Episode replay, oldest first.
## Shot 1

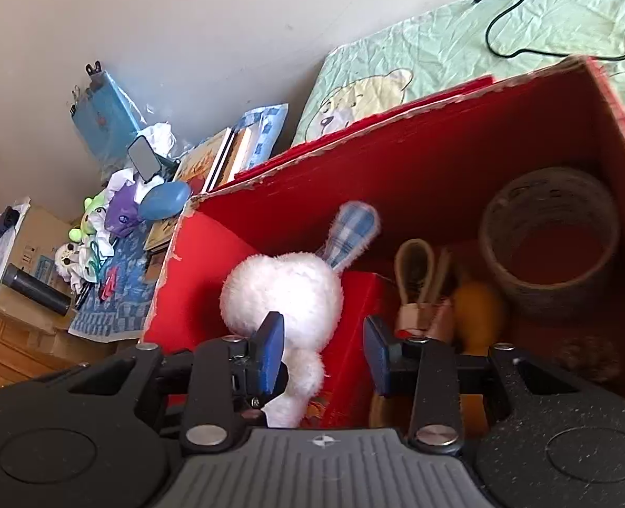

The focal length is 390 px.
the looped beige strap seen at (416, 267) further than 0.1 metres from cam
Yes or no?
Yes
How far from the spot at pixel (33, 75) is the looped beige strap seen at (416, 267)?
1.08 metres
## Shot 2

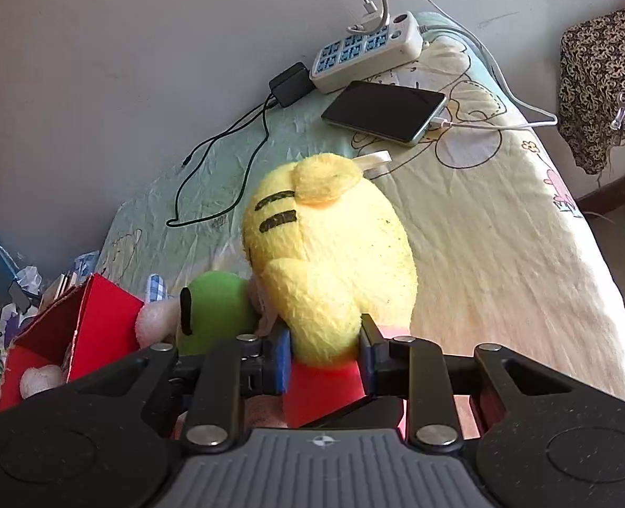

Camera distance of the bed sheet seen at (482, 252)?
0.28 metres
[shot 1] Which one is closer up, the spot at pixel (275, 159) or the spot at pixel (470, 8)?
The spot at pixel (275, 159)
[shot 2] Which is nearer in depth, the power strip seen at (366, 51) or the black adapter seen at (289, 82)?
The power strip
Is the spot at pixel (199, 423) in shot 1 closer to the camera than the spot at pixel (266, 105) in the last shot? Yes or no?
Yes
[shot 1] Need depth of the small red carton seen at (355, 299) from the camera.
0.26 metres
